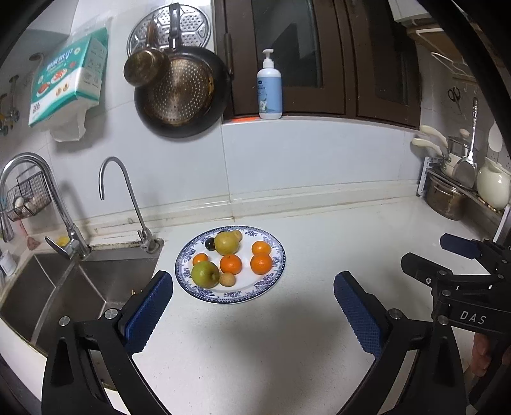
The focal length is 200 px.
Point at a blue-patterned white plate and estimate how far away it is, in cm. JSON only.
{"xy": [274, 272], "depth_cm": 33.9}
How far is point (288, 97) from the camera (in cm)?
45.6
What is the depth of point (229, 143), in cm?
44.3
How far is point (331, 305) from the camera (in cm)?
27.7
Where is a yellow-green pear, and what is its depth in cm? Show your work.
Position in the image: (226, 243)
Endpoints: (214, 245), (238, 240)
Apparent size = sqrt((238 - 214)**2 + (245 - 240)**2) = 25 px
Real size ~ 4.8 cm
Depth = focal length * real size / apparent size = 200 * 4.8 / 25 = 38.4 cm
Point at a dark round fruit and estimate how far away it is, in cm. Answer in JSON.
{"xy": [210, 244], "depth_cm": 40.4}
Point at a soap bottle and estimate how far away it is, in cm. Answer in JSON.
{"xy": [269, 86], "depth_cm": 38.3}
